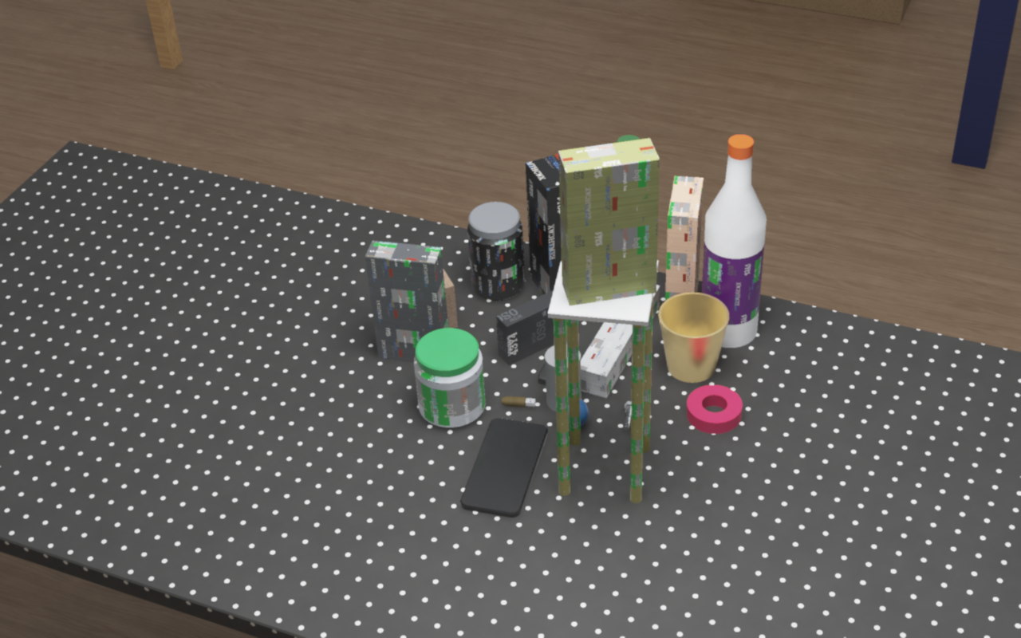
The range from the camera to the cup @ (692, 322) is 197 cm.
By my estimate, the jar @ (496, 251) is 203 cm from the camera.
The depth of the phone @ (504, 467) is 184 cm.
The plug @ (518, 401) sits 193 cm from the camera.
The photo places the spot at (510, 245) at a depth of 203 cm.
